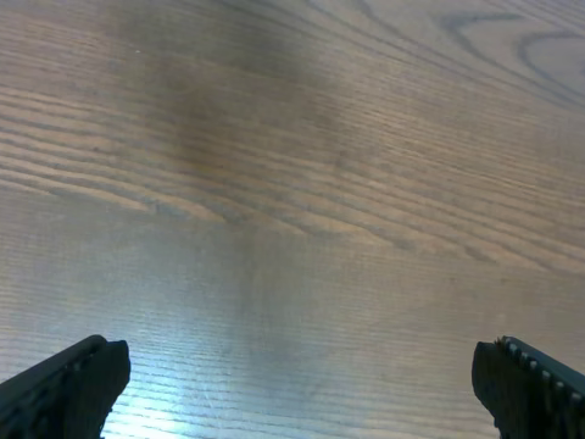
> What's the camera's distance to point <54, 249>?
Approximately 0.316 metres
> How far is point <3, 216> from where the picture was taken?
Approximately 0.310 metres
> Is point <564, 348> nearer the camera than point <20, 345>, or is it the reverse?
Point <20, 345>
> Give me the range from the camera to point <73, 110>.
Approximately 0.330 metres
